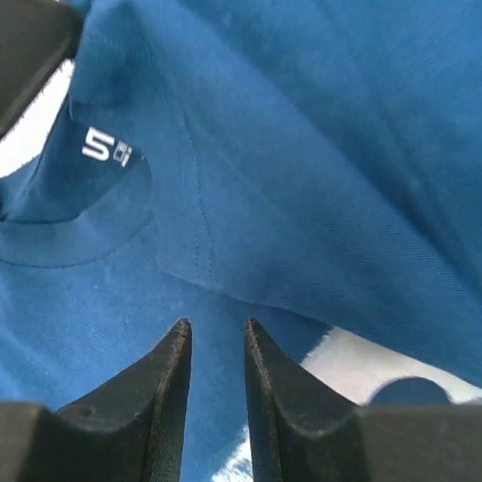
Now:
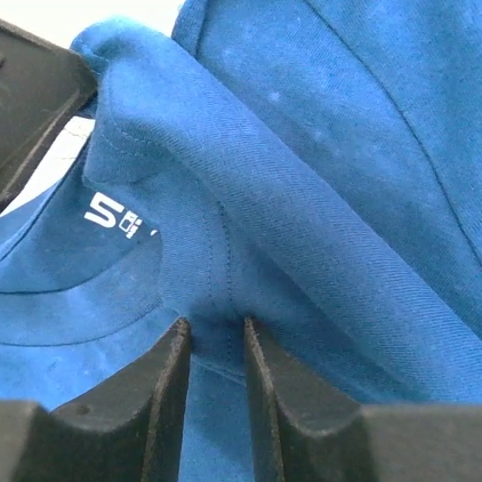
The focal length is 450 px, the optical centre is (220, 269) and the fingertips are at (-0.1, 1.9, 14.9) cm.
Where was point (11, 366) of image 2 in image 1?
[39, 285]
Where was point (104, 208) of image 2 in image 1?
[97, 143]
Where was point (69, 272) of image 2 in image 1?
[75, 200]
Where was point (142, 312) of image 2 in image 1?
[137, 228]
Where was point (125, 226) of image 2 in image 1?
[118, 156]
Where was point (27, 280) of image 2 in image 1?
[43, 209]
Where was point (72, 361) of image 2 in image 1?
[85, 278]
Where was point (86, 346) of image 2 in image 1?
[94, 264]
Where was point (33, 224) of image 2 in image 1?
[40, 160]
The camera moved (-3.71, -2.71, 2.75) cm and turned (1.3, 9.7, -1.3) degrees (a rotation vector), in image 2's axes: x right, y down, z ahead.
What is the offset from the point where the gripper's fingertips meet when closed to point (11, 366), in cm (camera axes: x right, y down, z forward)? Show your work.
In image 1: (39, 285)
Lens distortion: small
Without the rotation = (39, 285) rotated by (-1.3, -9.7, 1.3) degrees = (-58, 292)
Shift in y = 292 - 366 = -74 px
Pixels from centre = 292 - 269 = 23 px
Depth = (focal length · move down - pixels from centre · move ahead) / shift = (450 · (-2.71) - 23 · 2.75) / (-74) = (-1219.5 - 63.25) / (-74) = -1282.75 / (-74) = 17.3 cm
Right of the camera = (x - centre x) · depth / focal length = (11 - 220) · 17.3 / 450 = -8.0 cm
Down from the camera = (y - centre y) · depth / focal length = (366 - 269) · 17.3 / 450 = 3.7 cm
From the fingertips = (right, down, depth) - fingertips = (-8.0, 3.7, 17.3) - (-0.1, 1.9, 14.9) = (-7.9, 1.8, 2.4) cm
Would closing now pinch that exact spot? no
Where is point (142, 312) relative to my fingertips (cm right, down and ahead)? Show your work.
In image 1: (137, 228)
Lens distortion: small
Without the rotation = (137, 228) rotated by (-1.3, -9.7, 1.3) degrees = (56, 234)
Shift in x = 56 - 142 = -86 px
Pixels from centre = 56 - 220 = -164 px
Depth = (focal length · move right - pixels from centre · move ahead) / shift = (450 · (-3.71) - (-164) · 2.75) / (-86) = (-1669.5 - (-451)) / (-86) = -1218.5 / (-86) = 14.2 cm
Right of the camera = (x - centre x) · depth / focal length = (142 - 220) · 14.2 / 450 = -2.5 cm
Down from the camera = (y - centre y) · depth / focal length = (312 - 269) · 14.2 / 450 = 1.4 cm
From the fingertips = (right, down, depth) - fingertips = (-2.5, 1.4, 14.2) - (-0.1, 1.9, 14.9) = (-2.4, -0.5, -0.7) cm
Would closing now pinch that exact spot? maybe
